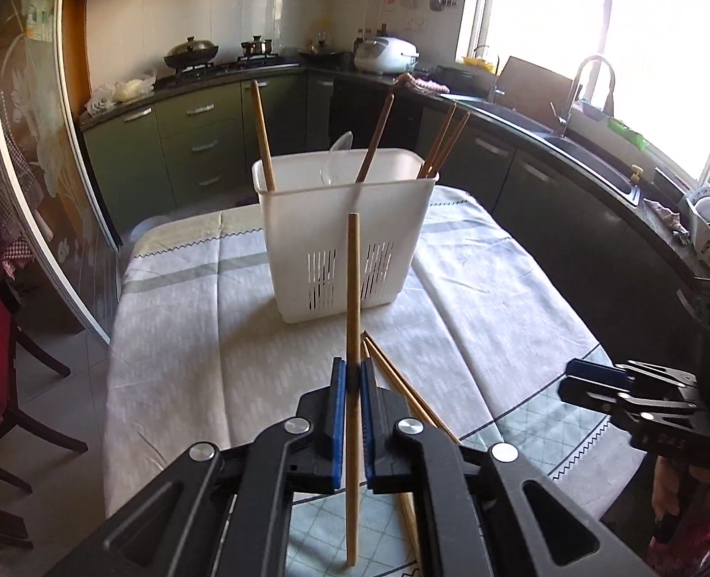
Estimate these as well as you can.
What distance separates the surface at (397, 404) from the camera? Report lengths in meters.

0.092 m.

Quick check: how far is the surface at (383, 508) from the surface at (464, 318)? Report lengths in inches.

8.8 in.

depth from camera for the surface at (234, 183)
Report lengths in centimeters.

165.6 cm.

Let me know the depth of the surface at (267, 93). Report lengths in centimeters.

136.1 cm.

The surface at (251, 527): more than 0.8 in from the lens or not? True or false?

True.

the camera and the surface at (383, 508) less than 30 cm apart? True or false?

True.

